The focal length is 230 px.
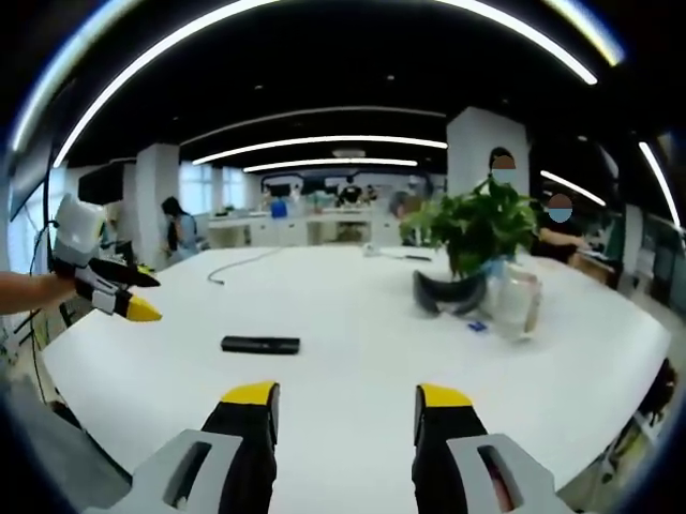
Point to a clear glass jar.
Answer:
(517, 303)

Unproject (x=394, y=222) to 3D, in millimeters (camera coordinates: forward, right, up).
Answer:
(2577, 583, 638)

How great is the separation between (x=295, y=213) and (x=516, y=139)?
3350 millimetres

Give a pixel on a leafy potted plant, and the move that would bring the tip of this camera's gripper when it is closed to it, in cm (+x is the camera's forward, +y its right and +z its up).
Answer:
(477, 227), offset (31.1, 28.4, 16.5)

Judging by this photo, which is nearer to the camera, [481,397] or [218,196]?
[481,397]

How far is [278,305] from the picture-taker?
0.532 metres

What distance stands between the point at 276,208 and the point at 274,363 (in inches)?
127.80

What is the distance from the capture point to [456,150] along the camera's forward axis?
262.5 centimetres

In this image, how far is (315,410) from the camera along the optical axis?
0.818 ft

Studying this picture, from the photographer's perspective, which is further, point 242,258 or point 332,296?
point 242,258

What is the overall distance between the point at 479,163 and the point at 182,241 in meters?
3.456

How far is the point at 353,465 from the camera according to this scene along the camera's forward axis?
0.573 ft

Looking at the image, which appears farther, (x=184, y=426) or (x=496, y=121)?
(x=496, y=121)

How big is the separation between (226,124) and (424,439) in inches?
171.35

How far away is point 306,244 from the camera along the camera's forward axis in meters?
2.709

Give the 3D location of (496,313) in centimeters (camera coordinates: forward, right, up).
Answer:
(40.0, 32.1, -7.8)

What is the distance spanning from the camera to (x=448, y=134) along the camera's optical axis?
2755mm

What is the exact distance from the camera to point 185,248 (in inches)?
74.16

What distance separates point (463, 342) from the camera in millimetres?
371
